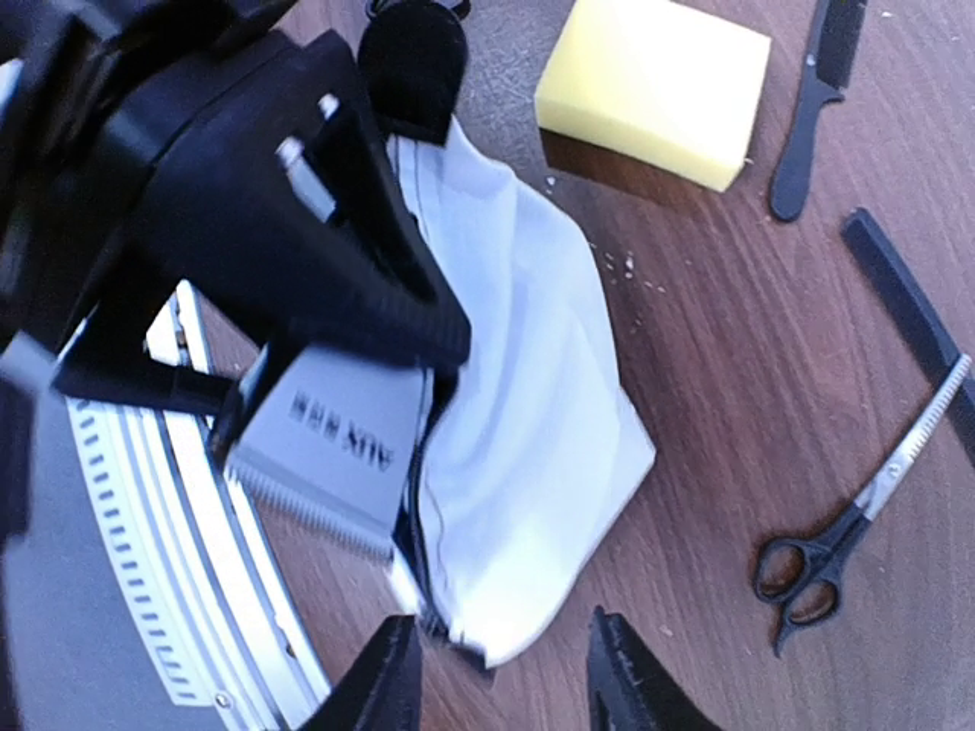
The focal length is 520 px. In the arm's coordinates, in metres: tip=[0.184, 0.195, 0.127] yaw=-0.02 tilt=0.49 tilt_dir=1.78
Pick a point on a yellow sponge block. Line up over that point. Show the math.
Yellow sponge block: at (655, 82)
Spot straight below the gripper: (537, 511)
Offset right in the picture ~ 0.056 m
Offset up in the picture ~ 0.167 m
Picture right, in the arm's axes = (cos(yaw), sin(yaw)) = (cos(-0.02), sin(-0.02)) = (1.000, -0.020)
Picture up, in the arm's axes = (-sin(yaw), cos(yaw)) = (0.020, 1.000)
Move = offset right * picture right + offset up * picture up = 0.056 * (1.000, -0.020) + 0.167 * (0.020, 1.000) = (0.059, 0.166) m
Target = tip + move = (0.184, 0.195) + (0.059, 0.166) = (0.243, 0.361) m
Distance to move = sqrt(0.059**2 + 0.166**2) = 0.176 m
Lined up before the move (within 0.02 m)? 0.176 >= 0.02, so no
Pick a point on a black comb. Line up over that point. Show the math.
Black comb: at (827, 64)
Spot straight below the gripper: (537, 511)
Offset right in the picture ~ 0.157 m
Offset up in the picture ~ 0.205 m
Picture right, in the arm's axes = (cos(yaw), sin(yaw)) = (cos(-0.02), sin(-0.02)) = (1.000, -0.020)
Picture up, in the arm's axes = (-sin(yaw), cos(yaw)) = (0.020, 1.000)
Move = offset right * picture right + offset up * picture up = 0.157 * (1.000, -0.020) + 0.205 * (0.020, 1.000) = (0.161, 0.202) m
Target = tip + move = (0.184, 0.195) + (0.161, 0.202) = (0.345, 0.397) m
Distance to move = sqrt(0.161**2 + 0.202**2) = 0.258 m
Lined up before the move (within 0.02 m)? 0.258 >= 0.02, so no
